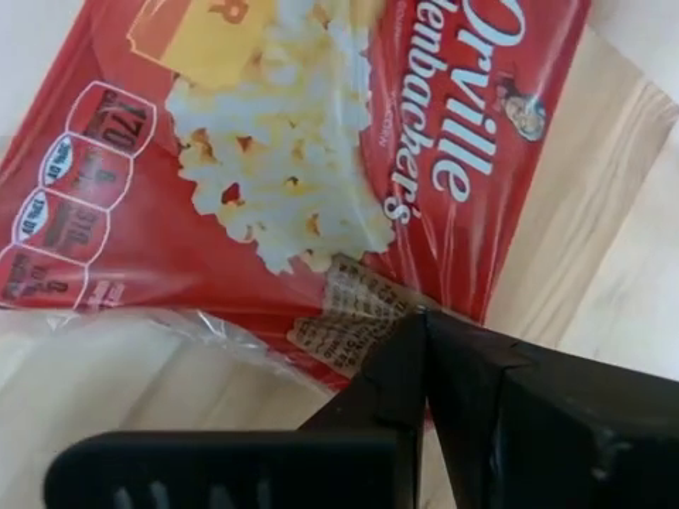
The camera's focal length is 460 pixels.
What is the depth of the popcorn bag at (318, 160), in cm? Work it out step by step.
Physical span: about 10.9 cm
Edges: (39, 93), (520, 209)
Span in pixels = sqrt((520 - 39)^2 + (209 - 93)^2) = 495 px
Depth = focal length * physical span / span in pixels = 460 * 10.9 / 495 = 10.1 cm
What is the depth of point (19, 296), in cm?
9.6
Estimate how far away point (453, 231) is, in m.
0.11
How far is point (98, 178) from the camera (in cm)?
9.8
